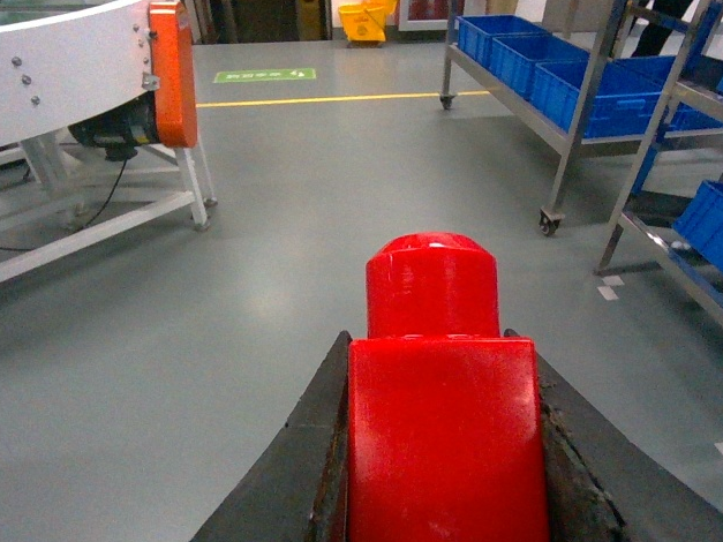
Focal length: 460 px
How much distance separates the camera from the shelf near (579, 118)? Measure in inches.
62.2 inches

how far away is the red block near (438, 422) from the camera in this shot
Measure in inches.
2.8 inches

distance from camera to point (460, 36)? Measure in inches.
105.0 inches

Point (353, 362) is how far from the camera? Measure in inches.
3.0 inches

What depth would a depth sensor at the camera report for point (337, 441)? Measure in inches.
2.8 inches

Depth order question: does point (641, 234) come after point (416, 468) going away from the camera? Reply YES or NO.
YES

